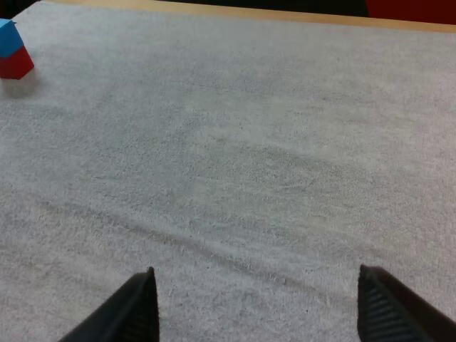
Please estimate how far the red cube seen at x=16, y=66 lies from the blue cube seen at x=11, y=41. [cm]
4

